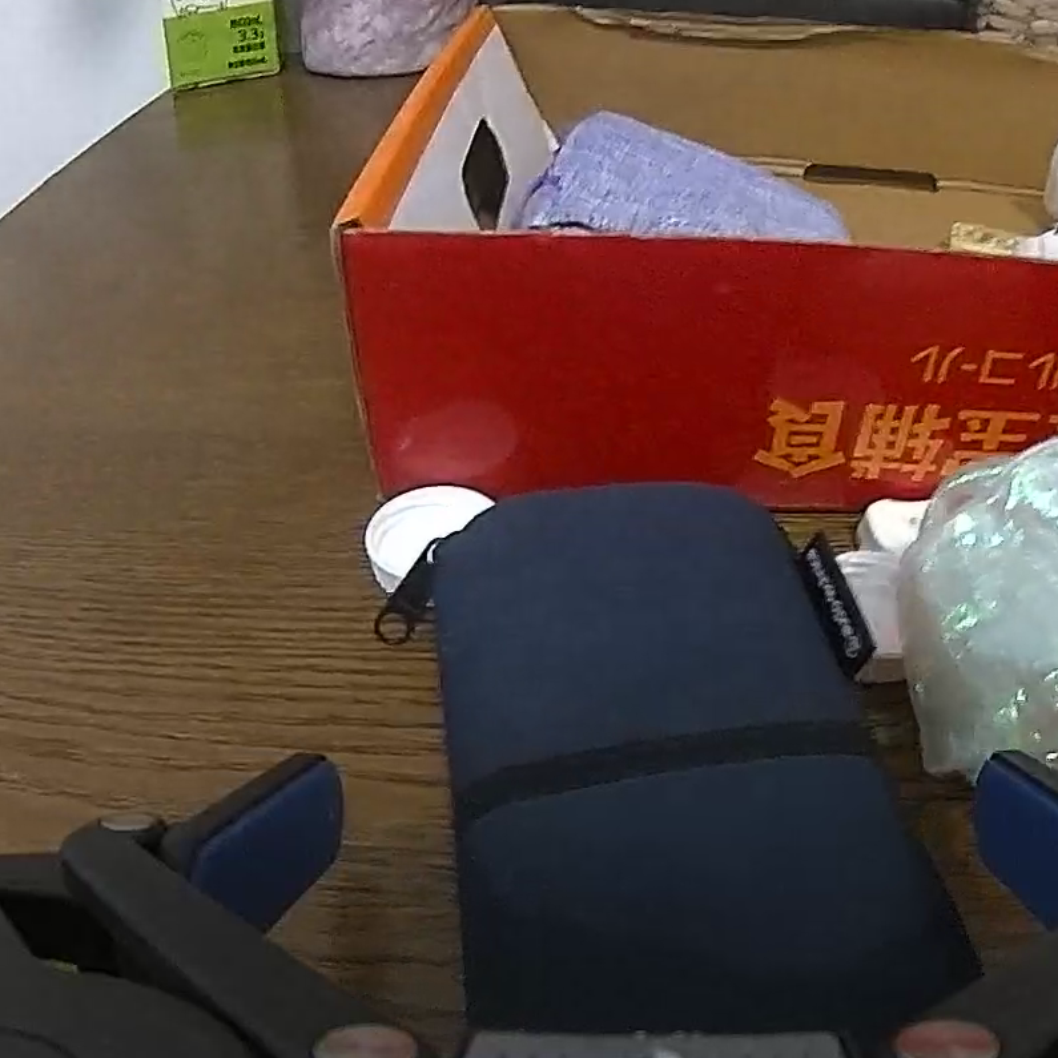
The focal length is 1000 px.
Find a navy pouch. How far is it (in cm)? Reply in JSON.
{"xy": [679, 835], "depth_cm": 13.5}
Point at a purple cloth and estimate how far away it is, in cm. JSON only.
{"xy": [619, 175], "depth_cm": 26.1}
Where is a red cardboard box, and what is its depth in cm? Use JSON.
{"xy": [517, 359], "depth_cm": 19.8}
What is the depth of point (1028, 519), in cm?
15.1
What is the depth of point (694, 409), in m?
0.207
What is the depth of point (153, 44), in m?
0.602
